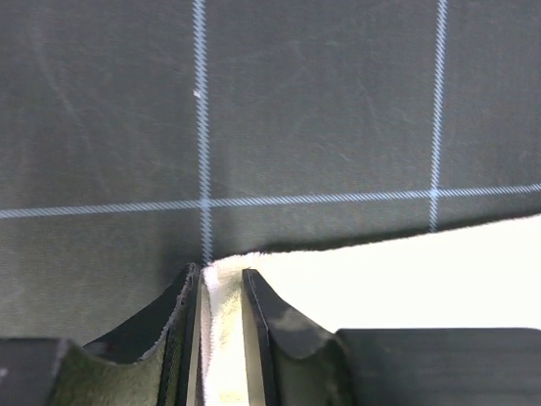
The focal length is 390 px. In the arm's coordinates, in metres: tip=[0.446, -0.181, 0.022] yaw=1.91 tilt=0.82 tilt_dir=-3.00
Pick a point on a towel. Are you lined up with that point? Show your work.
Towel: at (470, 277)
Going straight down, the gripper lands at: (218, 276)
Offset right in the image: about 0.119 m
Offset up in the image: about -0.005 m
Image right, in the arm's axes = (cos(yaw), sin(yaw)) = (cos(1.91), sin(1.91)) = (-0.333, 0.943)
Image up, in the arm's axes = (-sin(yaw), cos(yaw)) = (-0.943, -0.333)
Move = offset right * image right + offset up * image up = 0.119 * (-0.333, 0.943) + (-0.005) * (-0.943, -0.333) = (-0.035, 0.114) m
Target = tip + move = (0.446, -0.181) + (-0.035, 0.114) = (0.411, -0.067) m
Length of the move = sqrt((-0.035)^2 + 0.114^2) = 0.119 m
Lined up (within 0.02 m)? 0.119 >= 0.02, so no
